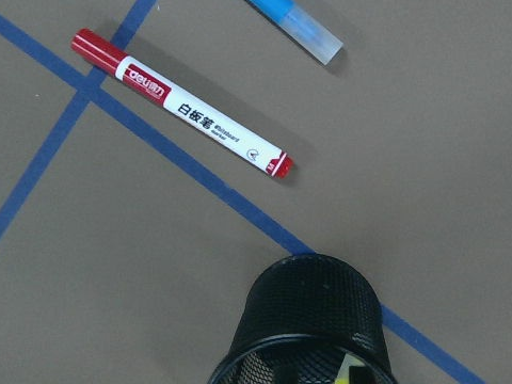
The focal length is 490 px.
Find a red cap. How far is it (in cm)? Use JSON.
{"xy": [90, 45], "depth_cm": 28.2}
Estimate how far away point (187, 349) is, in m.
0.309
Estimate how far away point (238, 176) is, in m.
0.295
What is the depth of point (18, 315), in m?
0.319
